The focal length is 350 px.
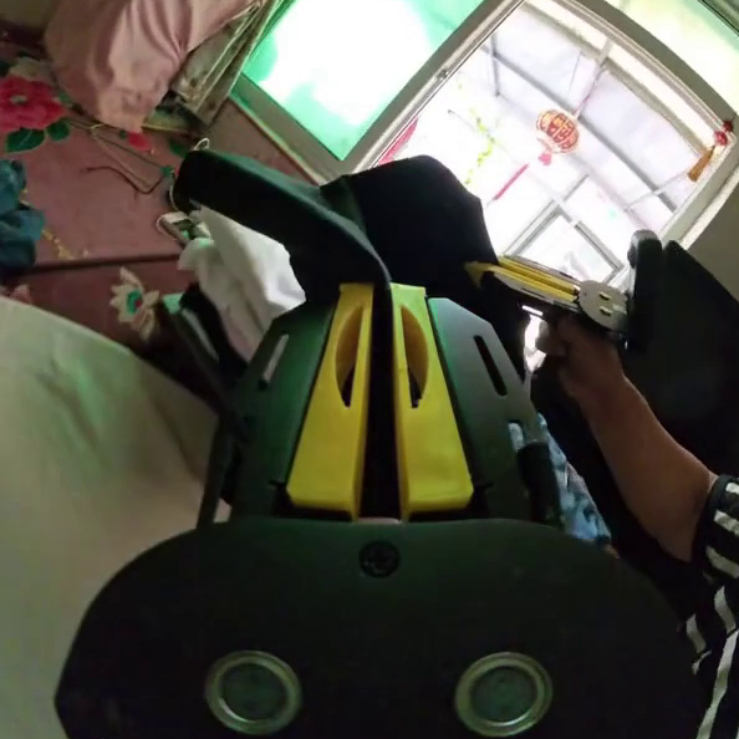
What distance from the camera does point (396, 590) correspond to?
50mm

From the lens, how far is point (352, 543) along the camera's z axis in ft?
0.18

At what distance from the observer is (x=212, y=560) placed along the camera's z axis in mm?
52

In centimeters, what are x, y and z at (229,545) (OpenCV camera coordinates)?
(-2.3, 3.1, 5.5)

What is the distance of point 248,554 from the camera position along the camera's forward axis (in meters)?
0.05

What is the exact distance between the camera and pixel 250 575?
51 millimetres

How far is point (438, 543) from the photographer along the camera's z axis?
0.180ft

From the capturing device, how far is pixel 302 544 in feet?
0.18

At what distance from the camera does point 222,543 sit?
0.180ft

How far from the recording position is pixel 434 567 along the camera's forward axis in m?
0.05

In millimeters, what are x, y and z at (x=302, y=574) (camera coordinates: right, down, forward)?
(-11, 33, 52)
